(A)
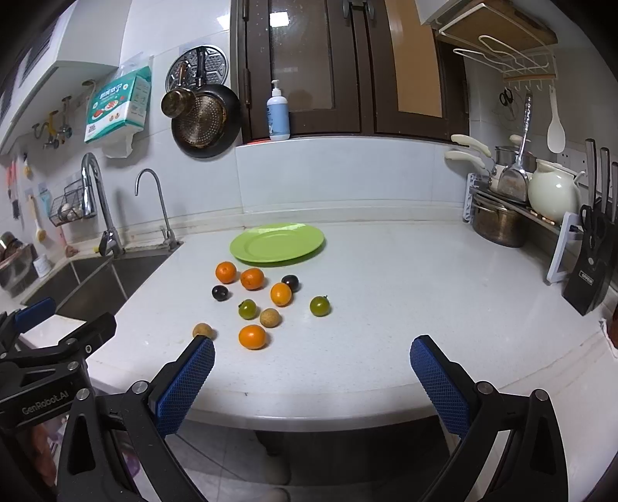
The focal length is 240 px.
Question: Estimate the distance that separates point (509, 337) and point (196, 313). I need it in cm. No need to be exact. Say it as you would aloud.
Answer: Forty-eight centimetres

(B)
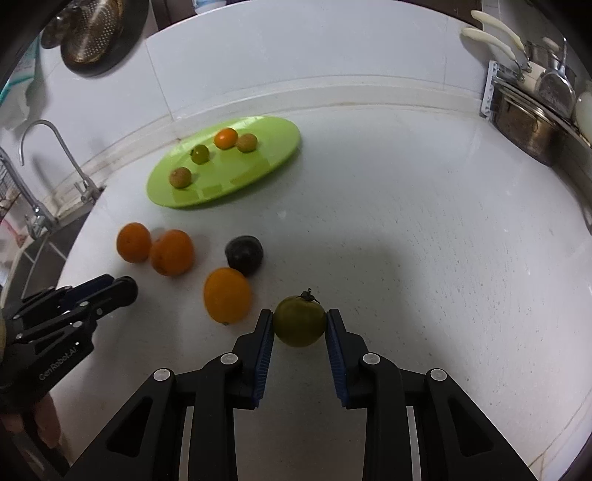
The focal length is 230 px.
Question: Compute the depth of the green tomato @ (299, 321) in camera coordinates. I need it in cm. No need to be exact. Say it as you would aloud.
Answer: Eleven centimetres

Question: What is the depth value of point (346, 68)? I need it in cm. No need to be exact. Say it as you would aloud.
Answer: Thirty-one centimetres

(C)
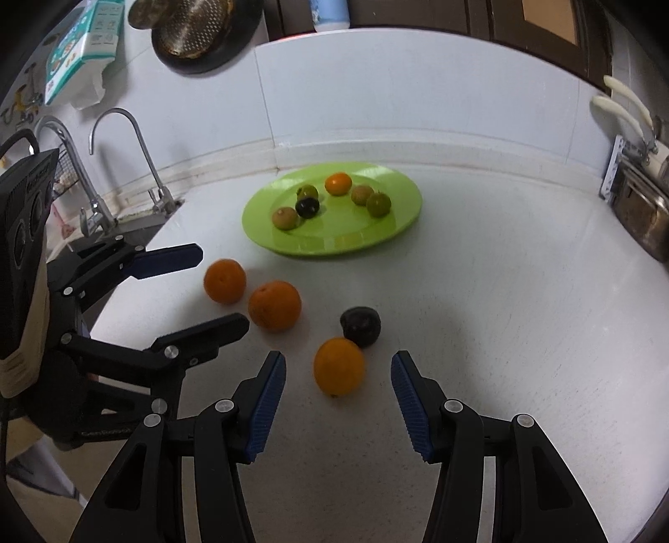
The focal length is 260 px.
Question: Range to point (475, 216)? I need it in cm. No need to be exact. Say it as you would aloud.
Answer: Twenty-seven centimetres

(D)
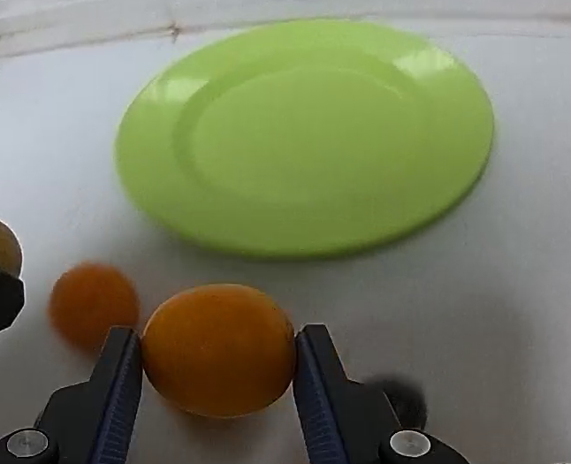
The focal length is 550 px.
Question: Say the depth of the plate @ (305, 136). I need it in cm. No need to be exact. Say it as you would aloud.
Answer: Thirty-one centimetres

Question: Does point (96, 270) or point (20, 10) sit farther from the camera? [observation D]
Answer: Point (20, 10)

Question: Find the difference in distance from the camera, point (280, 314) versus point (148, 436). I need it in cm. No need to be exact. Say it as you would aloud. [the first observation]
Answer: Thirty centimetres

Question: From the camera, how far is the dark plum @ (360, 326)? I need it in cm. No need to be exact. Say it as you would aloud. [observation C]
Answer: Seventeen centimetres

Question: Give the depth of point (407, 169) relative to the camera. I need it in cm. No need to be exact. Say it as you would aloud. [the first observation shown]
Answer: Sixty-one centimetres

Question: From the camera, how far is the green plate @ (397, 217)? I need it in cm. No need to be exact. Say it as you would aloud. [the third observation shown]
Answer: Twenty-five centimetres

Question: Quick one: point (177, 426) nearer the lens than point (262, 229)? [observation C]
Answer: Yes

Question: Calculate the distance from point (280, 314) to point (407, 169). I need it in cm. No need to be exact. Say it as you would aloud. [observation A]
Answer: Fifty-five centimetres

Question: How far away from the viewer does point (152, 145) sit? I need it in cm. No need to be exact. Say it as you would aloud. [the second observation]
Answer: Thirty-six centimetres

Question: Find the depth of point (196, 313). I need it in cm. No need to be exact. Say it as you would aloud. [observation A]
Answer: Thirty-four centimetres

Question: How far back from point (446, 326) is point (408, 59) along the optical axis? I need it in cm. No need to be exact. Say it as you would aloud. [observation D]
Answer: Eleven centimetres

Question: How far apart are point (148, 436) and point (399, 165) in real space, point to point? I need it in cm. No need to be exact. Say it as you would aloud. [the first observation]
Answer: Seventy-two centimetres

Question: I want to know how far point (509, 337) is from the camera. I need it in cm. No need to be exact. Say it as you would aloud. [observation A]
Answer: Twenty-four centimetres

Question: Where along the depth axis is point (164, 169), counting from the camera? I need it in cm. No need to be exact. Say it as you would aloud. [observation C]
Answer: Forty-three centimetres

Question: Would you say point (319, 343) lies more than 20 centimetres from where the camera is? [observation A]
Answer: Yes

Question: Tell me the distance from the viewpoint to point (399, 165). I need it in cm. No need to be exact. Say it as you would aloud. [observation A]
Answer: Sixty centimetres

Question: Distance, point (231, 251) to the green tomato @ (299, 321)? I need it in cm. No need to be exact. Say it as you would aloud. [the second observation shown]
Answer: Eight centimetres

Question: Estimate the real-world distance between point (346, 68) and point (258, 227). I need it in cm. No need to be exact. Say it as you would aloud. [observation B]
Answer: Thirty-six centimetres

